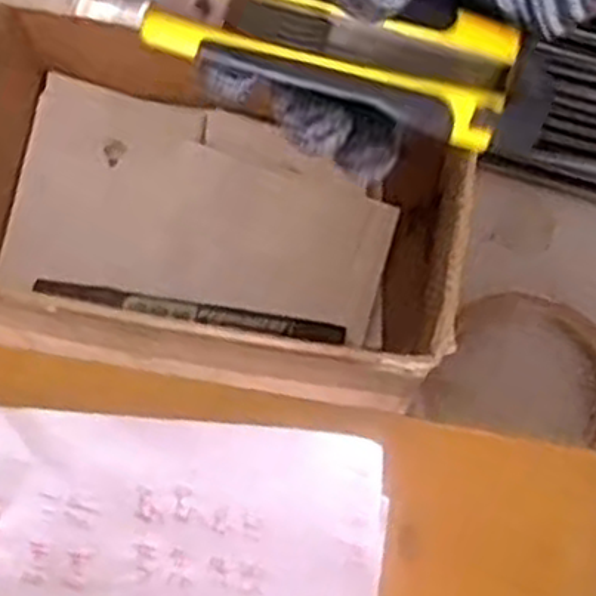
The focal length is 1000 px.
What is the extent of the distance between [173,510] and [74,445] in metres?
0.04

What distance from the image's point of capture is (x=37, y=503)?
1.097ft

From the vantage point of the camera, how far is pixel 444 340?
0.35m

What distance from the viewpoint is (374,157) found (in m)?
0.32

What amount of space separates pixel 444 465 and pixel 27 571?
0.484ft

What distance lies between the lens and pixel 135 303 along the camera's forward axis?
0.45m

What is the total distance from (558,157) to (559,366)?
0.10 m

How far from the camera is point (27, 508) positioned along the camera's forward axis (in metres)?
0.33

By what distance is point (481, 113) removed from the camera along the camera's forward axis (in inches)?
13.01

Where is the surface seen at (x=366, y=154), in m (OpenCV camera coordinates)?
(0.022, -0.046, 0.323)

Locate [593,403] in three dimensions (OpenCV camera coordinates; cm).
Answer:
(13.5, 4.8, 45.3)

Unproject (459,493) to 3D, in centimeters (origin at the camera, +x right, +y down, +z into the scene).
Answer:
(5.7, 7.0, 35.4)

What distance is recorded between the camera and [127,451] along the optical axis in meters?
0.34

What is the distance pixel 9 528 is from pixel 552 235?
0.930 ft

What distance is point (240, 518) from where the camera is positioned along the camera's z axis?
34.2 cm

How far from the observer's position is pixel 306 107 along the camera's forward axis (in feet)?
1.03

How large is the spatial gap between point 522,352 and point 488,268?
0.139ft
